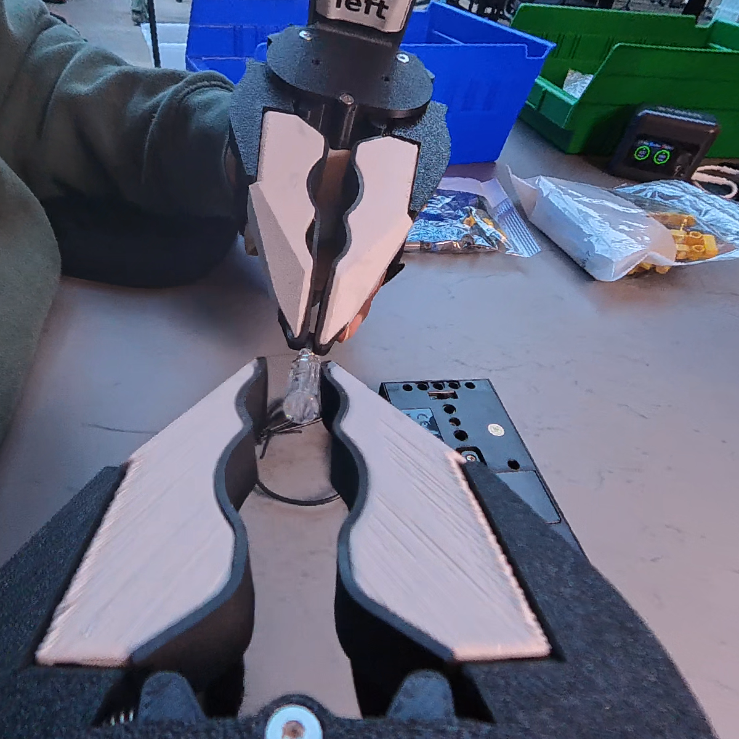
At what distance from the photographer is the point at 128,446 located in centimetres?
21.6

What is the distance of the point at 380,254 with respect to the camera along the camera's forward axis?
0.606 ft

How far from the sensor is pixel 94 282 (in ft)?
0.998

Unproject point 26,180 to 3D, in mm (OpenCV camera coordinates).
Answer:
(-232, -126, 315)

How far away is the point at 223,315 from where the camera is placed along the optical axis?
30.0cm

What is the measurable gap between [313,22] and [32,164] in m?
0.206

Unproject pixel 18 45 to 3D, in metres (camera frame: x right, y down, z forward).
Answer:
(-0.211, -0.191, 0.286)

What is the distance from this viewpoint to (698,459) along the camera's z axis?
27.7 centimetres

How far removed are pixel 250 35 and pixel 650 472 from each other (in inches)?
22.11

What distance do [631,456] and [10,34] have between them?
417 millimetres

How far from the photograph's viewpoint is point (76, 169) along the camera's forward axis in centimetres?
31.4

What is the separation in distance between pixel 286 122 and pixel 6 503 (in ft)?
0.634

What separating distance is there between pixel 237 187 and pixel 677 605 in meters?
0.306

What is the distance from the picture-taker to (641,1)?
4539 millimetres

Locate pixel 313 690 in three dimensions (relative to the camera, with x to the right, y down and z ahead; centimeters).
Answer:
(-2.0, 10.9, 15.7)

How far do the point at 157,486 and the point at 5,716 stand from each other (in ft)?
0.133

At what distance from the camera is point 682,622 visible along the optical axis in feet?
0.672

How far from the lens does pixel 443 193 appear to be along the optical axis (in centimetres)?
43.8
